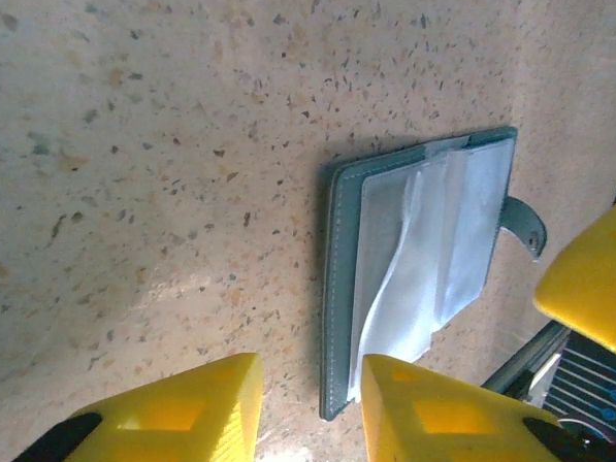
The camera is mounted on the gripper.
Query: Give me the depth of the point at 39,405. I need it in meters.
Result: 0.090 meters
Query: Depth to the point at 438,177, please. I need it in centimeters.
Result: 16.5 centimeters
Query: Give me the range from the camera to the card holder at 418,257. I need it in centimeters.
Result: 17.1 centimeters
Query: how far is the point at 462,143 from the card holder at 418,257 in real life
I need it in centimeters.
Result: 6.0 centimeters
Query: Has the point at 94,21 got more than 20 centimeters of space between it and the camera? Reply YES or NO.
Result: NO
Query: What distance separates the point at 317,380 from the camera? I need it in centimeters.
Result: 16.8 centimeters
